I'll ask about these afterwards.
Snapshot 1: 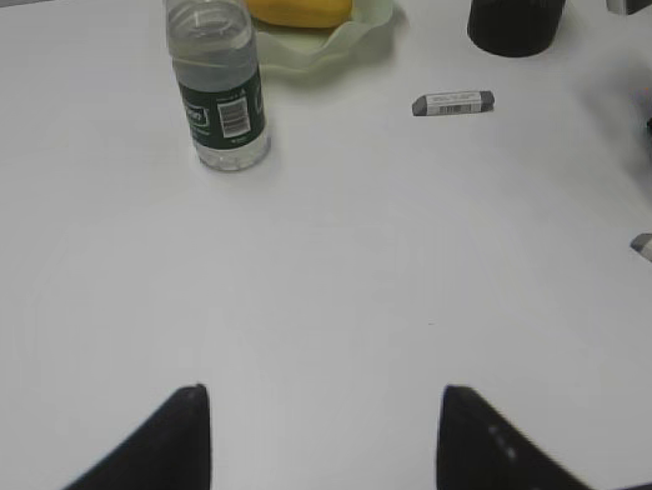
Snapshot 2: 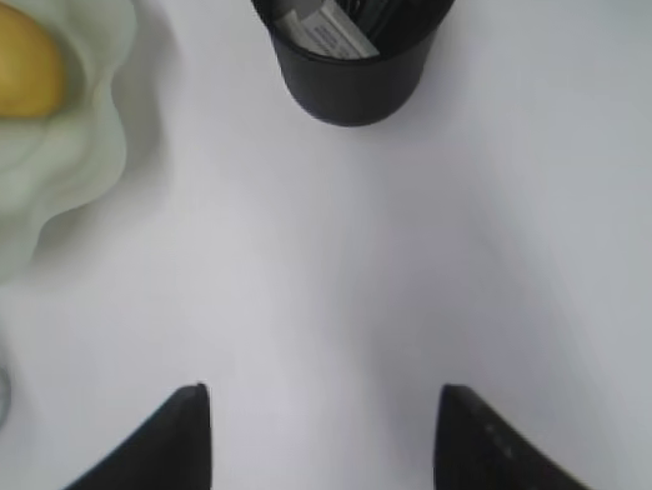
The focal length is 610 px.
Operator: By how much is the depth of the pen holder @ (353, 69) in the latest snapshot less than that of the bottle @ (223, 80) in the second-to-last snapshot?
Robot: 180 mm
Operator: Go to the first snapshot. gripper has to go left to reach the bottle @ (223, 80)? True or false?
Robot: true
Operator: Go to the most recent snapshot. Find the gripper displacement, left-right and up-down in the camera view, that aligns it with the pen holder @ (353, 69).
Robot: right by 13 mm, up by 61 mm
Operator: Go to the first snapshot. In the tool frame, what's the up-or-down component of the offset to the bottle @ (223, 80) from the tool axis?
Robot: up by 43 mm
